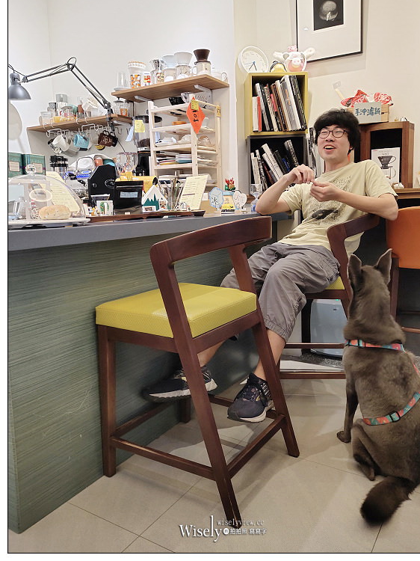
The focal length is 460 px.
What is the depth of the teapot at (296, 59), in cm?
284.4
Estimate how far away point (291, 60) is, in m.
2.779
